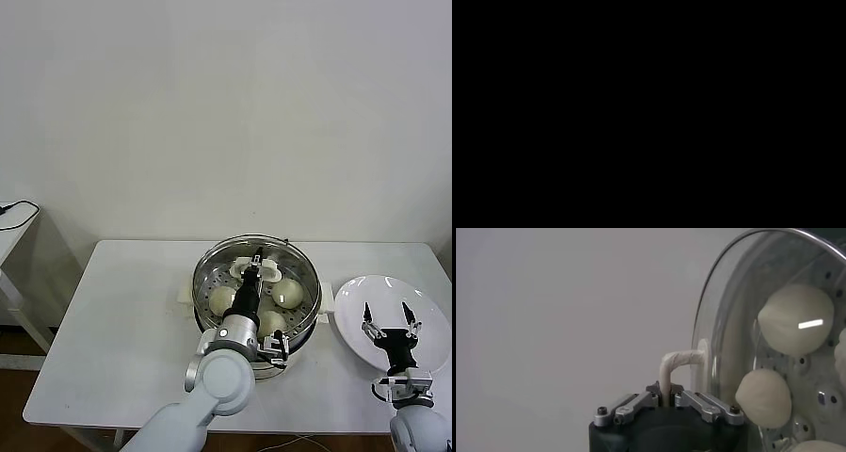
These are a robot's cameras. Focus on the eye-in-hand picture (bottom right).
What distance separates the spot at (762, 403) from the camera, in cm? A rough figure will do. ~22 cm.
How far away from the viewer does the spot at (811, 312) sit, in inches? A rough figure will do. ~7 in.
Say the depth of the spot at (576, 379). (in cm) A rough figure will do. ~50 cm.
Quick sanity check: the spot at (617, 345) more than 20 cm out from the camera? Yes.
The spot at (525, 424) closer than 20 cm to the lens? No.
